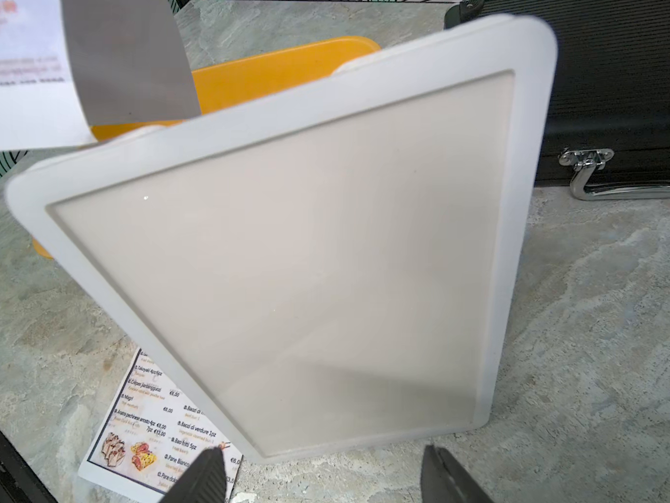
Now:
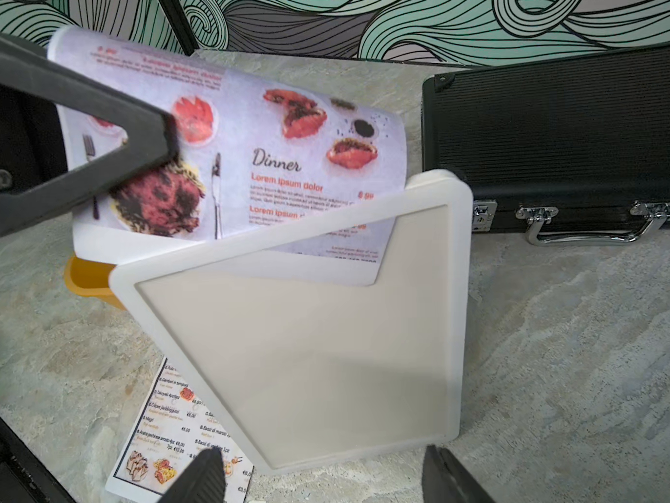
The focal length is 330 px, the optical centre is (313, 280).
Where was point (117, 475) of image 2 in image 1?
[91, 459]
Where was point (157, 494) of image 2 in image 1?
[136, 483]
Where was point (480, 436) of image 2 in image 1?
[513, 424]
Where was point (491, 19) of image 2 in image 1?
out of view
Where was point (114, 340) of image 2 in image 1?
[93, 310]
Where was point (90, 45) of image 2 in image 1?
moved
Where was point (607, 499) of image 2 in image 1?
out of view
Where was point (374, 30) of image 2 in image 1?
out of view
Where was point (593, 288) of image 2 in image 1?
[653, 248]
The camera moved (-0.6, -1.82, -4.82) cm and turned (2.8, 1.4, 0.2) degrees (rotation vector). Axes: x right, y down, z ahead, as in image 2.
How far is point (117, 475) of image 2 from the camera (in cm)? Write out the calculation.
Match in image 1: (91, 459)
Lens distortion: small, but non-square pixels can throw off triangulation
Depth ≈ 31.0 cm
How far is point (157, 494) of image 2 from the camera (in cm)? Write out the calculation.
Match in image 1: (136, 483)
Lens distortion: small, but non-square pixels can throw off triangulation
Depth ≈ 29.5 cm
